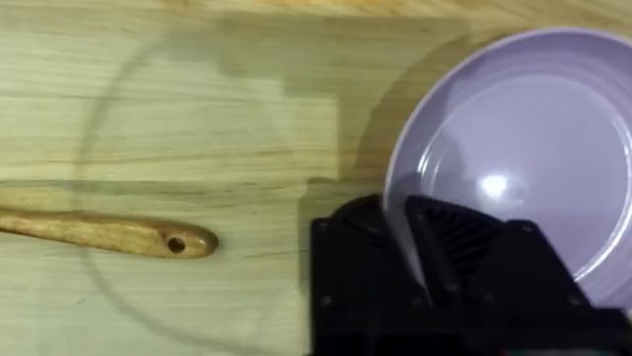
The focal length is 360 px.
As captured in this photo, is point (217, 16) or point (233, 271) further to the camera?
point (233, 271)

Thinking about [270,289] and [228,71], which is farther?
[270,289]

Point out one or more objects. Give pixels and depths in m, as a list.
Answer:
- plate [522, 157]: 0.202 m

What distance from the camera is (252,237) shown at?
8.46 inches

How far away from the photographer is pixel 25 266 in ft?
0.699

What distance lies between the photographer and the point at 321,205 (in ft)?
0.699

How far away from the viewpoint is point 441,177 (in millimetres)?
203

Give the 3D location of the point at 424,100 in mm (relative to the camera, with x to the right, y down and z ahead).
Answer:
(59, -43, 190)

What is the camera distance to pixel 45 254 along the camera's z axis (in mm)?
212

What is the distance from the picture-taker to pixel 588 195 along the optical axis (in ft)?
0.675

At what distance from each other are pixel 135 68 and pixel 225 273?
127 mm

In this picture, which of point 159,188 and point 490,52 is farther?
point 159,188

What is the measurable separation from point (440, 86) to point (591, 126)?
0.090 meters

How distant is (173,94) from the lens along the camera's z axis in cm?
19.9

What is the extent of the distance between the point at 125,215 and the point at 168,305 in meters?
0.061

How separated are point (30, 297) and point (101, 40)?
158 millimetres

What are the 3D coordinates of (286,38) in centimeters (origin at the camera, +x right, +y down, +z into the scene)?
(-1.4, -7.8, 19.6)

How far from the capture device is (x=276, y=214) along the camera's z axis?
8.38 inches
